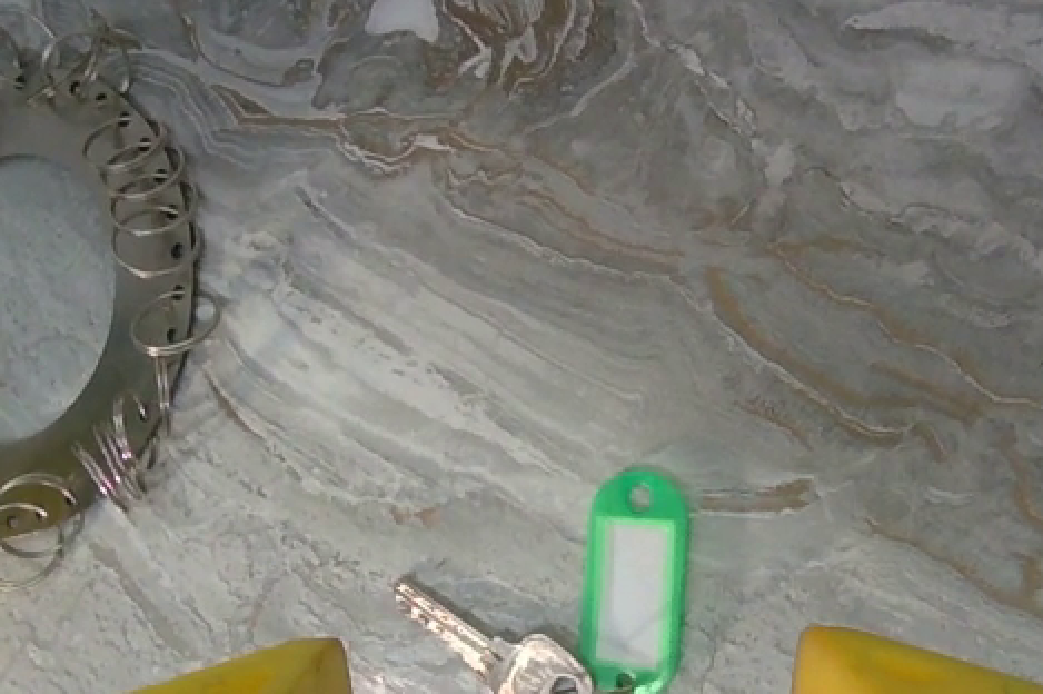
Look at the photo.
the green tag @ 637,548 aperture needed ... 2.1 cm
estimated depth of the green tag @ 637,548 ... 18.7 cm
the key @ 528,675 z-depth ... 19.2 cm
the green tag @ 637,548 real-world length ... 4.6 cm
